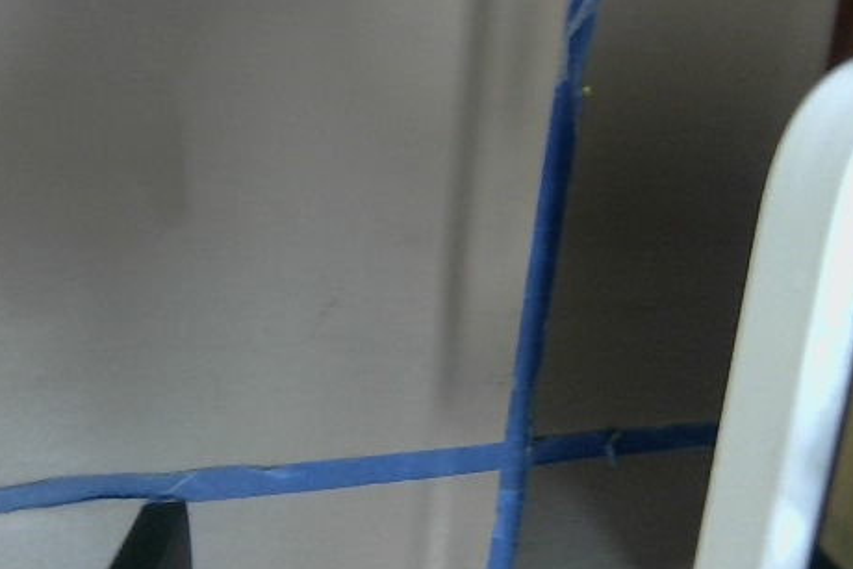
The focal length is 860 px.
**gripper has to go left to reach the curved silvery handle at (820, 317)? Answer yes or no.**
No.

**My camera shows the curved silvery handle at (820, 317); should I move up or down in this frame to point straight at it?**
up

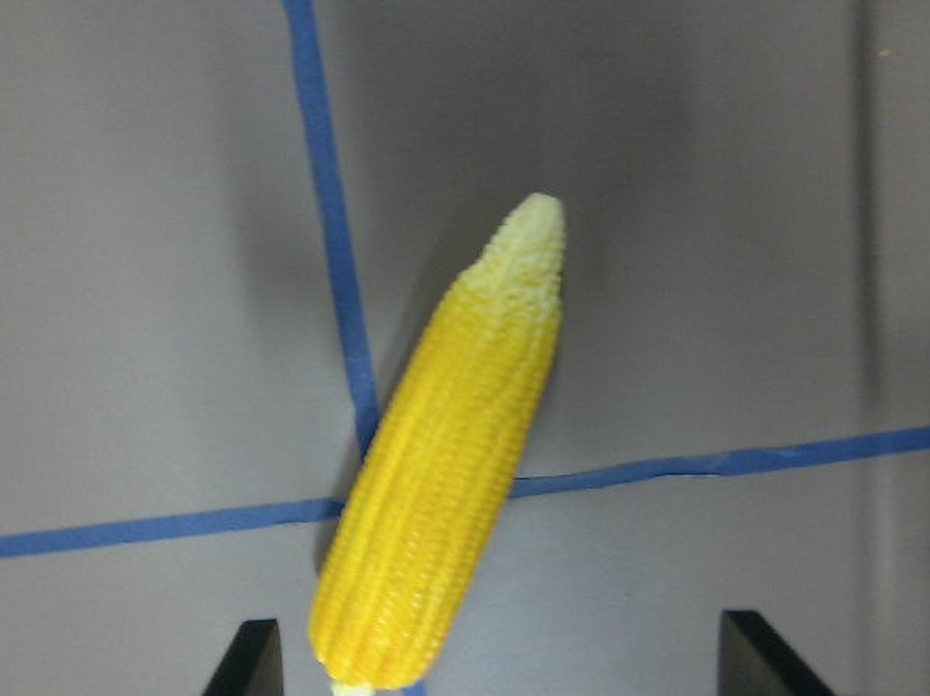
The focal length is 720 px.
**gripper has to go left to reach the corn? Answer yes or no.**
Yes.

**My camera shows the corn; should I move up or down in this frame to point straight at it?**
up

